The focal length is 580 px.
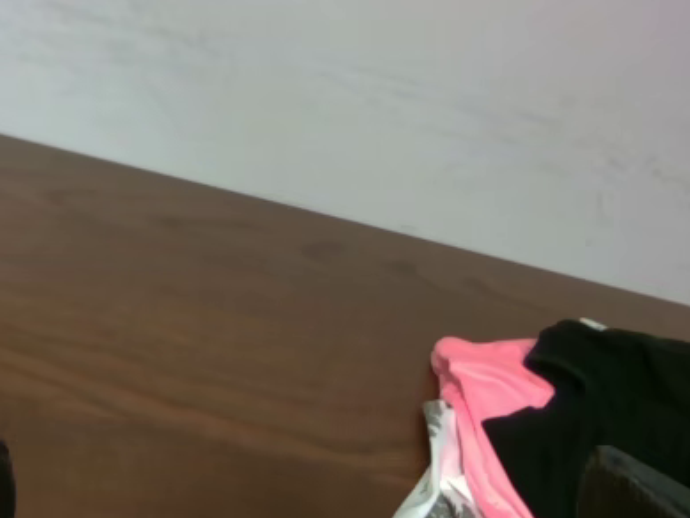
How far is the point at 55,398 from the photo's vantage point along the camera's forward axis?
304 millimetres

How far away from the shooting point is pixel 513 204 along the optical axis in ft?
2.023

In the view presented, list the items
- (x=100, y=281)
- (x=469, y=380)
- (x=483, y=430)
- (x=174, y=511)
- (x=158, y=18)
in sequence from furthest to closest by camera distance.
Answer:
(x=158, y=18), (x=100, y=281), (x=469, y=380), (x=483, y=430), (x=174, y=511)

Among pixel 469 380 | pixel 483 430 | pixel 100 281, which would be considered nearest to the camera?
pixel 483 430

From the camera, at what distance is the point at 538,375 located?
402mm

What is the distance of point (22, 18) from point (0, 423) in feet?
1.409

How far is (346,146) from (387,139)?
4.1 centimetres

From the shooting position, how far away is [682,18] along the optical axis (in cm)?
53.9

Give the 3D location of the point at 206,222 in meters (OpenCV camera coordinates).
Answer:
(-0.130, -0.034, 0.531)

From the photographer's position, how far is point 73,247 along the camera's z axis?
0.436 meters

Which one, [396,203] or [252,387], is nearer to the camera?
[252,387]

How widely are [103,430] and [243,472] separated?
0.257 feet

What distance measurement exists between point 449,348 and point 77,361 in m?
0.251

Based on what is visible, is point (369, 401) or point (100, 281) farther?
point (100, 281)

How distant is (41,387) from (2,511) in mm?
250

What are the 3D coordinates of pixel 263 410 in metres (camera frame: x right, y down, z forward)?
(-0.050, 0.092, 0.342)

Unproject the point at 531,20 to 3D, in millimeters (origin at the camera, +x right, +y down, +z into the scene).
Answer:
(166, -214, 539)

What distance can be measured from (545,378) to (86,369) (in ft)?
0.974

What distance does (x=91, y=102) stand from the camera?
57.0 cm

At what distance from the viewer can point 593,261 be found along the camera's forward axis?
0.645 metres

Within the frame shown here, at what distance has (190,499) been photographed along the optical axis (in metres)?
0.274

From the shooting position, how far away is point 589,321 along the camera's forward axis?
1.847ft

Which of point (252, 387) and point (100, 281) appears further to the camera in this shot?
point (100, 281)
